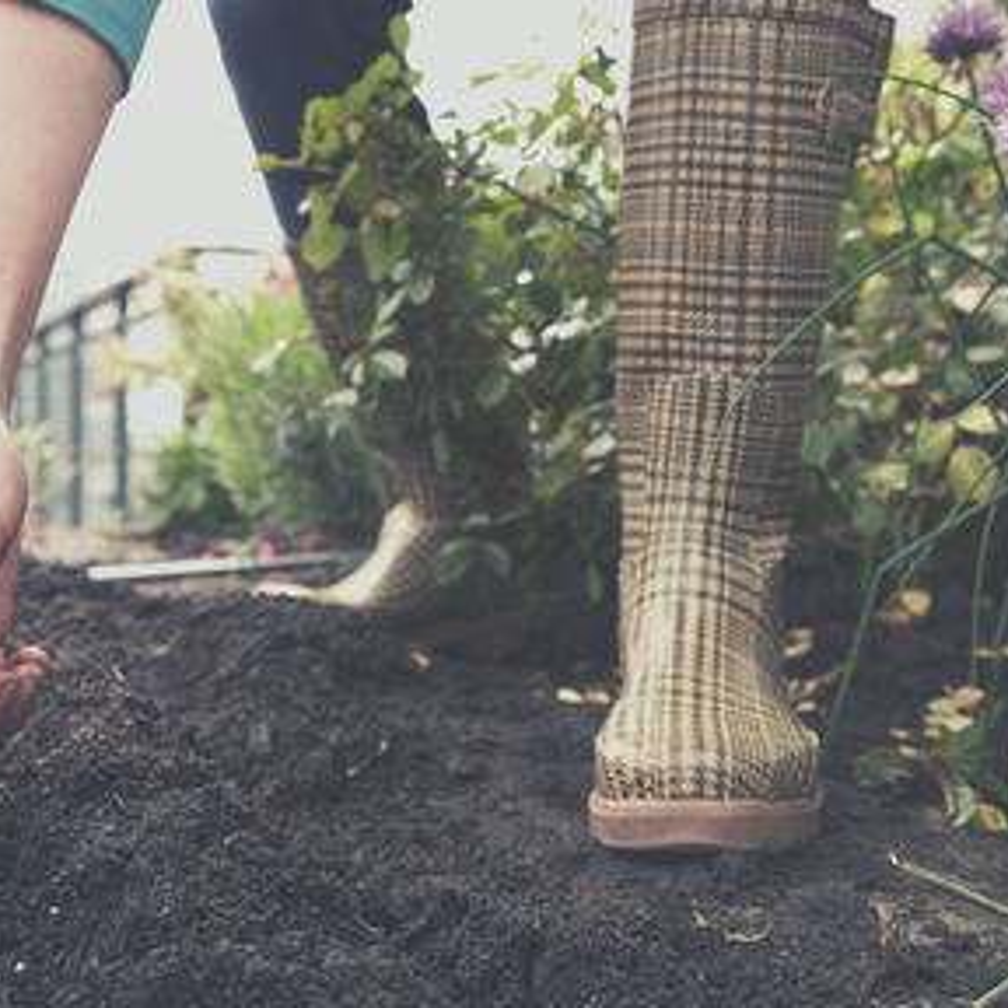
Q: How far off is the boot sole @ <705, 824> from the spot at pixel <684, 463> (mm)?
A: 194
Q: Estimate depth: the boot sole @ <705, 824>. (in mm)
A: 584
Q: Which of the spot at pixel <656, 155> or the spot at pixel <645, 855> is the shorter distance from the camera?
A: spot at pixel <645, 855>
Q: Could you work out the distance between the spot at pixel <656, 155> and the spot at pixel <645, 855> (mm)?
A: 347
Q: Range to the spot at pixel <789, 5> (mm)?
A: 657
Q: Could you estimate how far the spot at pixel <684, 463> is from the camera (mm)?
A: 692
